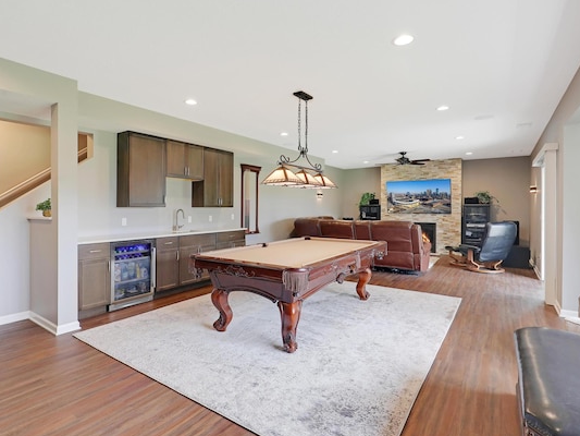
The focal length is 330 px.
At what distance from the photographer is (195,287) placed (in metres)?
5.34

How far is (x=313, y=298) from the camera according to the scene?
4.83 metres

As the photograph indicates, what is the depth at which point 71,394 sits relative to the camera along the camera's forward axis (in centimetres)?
228

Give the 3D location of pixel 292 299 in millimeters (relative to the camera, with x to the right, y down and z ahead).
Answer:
(11, 716, 2980)

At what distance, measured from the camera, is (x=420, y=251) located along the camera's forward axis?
6.46m

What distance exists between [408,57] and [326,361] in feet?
9.07

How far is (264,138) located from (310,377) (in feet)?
16.0

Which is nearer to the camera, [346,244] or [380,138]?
[346,244]

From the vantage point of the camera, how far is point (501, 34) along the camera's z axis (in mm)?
2688

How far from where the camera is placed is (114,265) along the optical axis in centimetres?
409

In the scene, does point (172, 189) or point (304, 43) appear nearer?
point (304, 43)

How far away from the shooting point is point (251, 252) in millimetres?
3898

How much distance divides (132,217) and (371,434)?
4287 millimetres

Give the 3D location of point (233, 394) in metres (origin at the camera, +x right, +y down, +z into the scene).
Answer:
(-0.40, 1.23, 2.34)

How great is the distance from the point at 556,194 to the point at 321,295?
3.33m

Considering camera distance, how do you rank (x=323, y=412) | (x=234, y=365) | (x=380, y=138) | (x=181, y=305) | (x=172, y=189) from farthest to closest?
1. (x=380, y=138)
2. (x=172, y=189)
3. (x=181, y=305)
4. (x=234, y=365)
5. (x=323, y=412)

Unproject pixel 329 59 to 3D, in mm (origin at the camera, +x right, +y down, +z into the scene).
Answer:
(350, -1447, 3065)

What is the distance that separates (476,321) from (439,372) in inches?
61.8

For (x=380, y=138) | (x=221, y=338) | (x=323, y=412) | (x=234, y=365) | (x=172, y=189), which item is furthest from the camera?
(x=380, y=138)

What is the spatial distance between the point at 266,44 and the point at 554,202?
14.0ft

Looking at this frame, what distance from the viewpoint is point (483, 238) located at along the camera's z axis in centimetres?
661

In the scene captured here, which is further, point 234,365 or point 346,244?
point 346,244

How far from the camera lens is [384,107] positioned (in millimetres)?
4592
